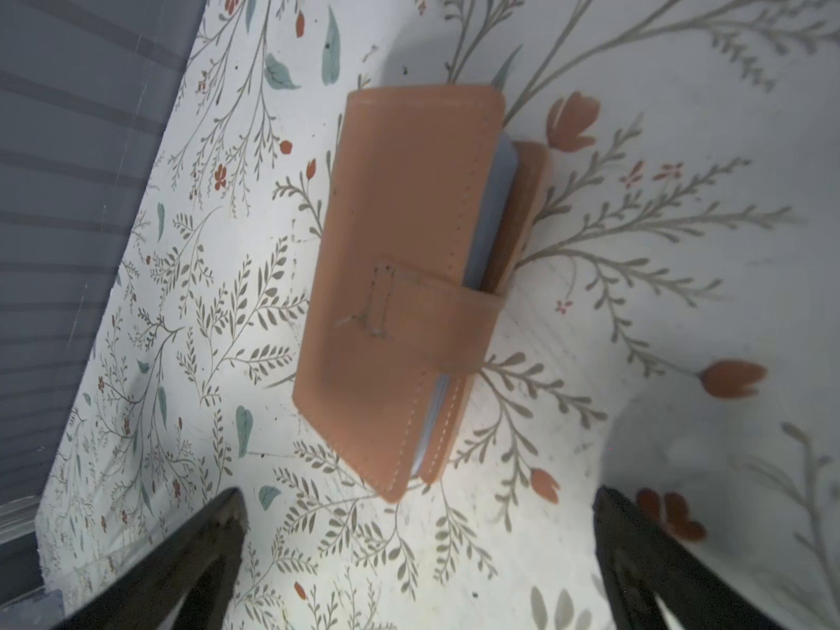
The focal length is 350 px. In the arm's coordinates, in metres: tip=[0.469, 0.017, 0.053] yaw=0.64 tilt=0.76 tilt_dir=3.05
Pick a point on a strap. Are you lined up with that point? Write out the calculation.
Strap: at (427, 322)
Where the gripper would land if it went straight down: (477, 461)
Error right in the image ≈ 0.005 m, ignoring height (the point only appears left of the landing spot because of the viewpoint)
Error up in the image ≈ 0.046 m
Image right, in the arm's axes = (cos(yaw), sin(yaw)) = (cos(0.64), sin(0.64)) = (0.802, 0.597)
Image up, in the arm's axes = (-sin(yaw), cos(yaw)) = (-0.597, 0.802)
Move = error right · image right + error up · image up = 0.005 · (0.802, 0.597) + 0.046 · (-0.597, 0.802) = (-0.023, 0.040) m
Goal = tip + move = (0.469, 0.017) + (-0.023, 0.040) = (0.446, 0.057) m
Distance to move = √((-0.023)² + 0.040²) = 0.046 m
Lined up (within 0.02 m)? 0.046 ≥ 0.02, so no
